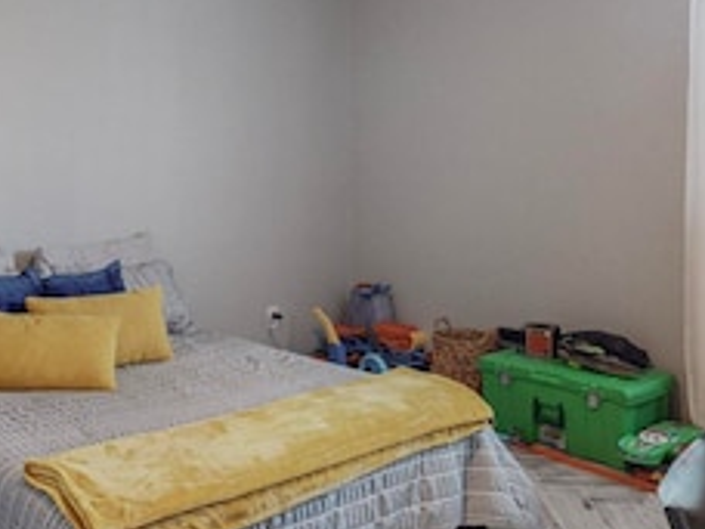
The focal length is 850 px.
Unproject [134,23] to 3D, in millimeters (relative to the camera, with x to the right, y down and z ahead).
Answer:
(-1100, -1212, 4053)

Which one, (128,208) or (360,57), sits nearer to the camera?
(128,208)

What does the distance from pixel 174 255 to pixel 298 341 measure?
100 centimetres

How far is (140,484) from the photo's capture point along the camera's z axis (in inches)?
84.1

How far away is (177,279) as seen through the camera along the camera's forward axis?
4.30 metres

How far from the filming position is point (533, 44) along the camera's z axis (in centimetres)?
426

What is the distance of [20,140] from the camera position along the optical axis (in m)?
3.73

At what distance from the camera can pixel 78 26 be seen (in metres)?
3.84

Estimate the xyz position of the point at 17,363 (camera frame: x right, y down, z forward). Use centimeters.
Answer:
(-119, 33, 297)

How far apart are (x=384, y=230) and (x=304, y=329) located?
0.75 m

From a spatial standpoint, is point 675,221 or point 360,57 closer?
point 675,221

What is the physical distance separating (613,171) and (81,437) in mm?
2693

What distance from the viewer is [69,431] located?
8.42ft

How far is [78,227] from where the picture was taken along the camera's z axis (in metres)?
3.98

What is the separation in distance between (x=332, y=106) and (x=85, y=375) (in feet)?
8.53

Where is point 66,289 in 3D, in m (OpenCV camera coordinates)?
(-1.20, 0.09, 3.49)

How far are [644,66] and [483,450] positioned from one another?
1994 millimetres

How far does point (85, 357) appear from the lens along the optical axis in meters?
3.04

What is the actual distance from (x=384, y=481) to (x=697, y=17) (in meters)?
2.37

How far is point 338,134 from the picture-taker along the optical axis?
514cm
